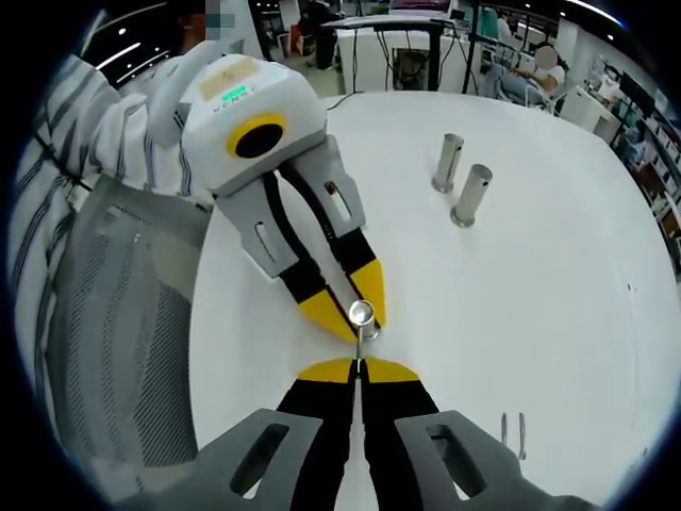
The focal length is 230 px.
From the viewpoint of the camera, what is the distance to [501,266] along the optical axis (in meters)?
0.180

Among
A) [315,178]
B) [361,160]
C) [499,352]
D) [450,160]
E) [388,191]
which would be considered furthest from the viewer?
[361,160]

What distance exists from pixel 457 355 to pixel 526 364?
0.073m

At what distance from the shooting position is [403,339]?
163 millimetres

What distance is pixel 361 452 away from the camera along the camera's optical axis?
0.405 feet

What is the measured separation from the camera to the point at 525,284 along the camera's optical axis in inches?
6.63

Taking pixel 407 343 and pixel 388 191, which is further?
pixel 388 191

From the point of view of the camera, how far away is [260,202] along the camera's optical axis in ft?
0.387

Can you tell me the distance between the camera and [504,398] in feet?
0.416

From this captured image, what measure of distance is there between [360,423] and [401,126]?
1.200 feet

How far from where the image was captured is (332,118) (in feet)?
1.052

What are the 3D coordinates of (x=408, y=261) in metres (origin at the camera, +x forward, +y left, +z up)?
(0.193, -0.049, -0.002)

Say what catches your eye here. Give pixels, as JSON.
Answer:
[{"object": "cotter pin", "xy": [359, 343]}]

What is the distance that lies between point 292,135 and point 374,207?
14.4 centimetres

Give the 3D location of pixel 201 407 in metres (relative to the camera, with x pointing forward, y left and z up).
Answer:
(0.143, 0.142, -0.141)

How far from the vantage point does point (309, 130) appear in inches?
3.60

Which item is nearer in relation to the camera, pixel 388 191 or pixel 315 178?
pixel 315 178

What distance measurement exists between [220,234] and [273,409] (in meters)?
0.194
